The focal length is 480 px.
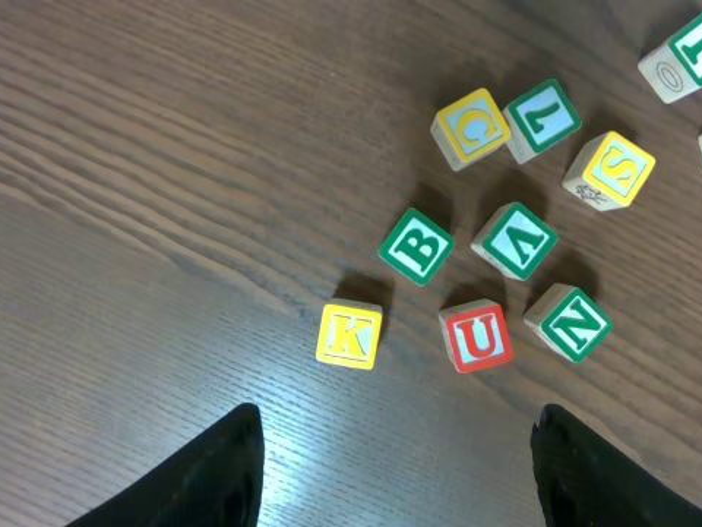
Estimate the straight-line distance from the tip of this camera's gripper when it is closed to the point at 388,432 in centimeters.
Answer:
19.1

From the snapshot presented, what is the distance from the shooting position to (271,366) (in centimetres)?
27.7

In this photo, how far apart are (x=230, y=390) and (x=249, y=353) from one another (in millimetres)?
24

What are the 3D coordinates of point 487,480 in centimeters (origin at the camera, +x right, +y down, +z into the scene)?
(8.0, 12.7, 27.1)

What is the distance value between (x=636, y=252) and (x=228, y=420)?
260mm

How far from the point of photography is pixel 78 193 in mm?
282

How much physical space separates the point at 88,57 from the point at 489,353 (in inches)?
10.82

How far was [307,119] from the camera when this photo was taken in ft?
0.90

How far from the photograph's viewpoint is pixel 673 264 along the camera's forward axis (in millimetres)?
261

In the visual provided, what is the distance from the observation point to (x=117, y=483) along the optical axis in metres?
0.28

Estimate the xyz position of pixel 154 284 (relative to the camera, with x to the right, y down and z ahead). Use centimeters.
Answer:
(-11.1, 1.2, 28.1)

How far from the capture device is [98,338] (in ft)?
0.93

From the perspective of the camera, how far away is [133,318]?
11.09 inches

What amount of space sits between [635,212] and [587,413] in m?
0.12

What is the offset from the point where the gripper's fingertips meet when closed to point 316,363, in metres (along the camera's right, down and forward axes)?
(-0.027, 0.024, 0.181)

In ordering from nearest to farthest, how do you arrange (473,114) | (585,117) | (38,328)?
(473,114) < (585,117) < (38,328)

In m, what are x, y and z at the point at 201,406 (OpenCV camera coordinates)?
(-0.085, 0.082, 0.281)

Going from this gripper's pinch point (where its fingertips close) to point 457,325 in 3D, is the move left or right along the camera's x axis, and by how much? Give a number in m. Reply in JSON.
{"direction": "right", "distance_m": 0.047}

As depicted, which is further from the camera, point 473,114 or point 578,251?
point 578,251

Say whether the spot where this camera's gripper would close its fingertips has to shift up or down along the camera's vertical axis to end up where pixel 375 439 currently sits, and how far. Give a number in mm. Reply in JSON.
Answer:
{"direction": "down", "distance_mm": 68}

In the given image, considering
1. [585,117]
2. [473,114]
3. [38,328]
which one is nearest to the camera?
[473,114]

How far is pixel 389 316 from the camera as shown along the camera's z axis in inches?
10.72

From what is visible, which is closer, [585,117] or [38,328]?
[585,117]

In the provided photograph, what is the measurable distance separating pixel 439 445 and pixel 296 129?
7.86 inches

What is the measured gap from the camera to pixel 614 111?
0.26 m

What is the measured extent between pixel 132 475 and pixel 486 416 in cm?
20.7
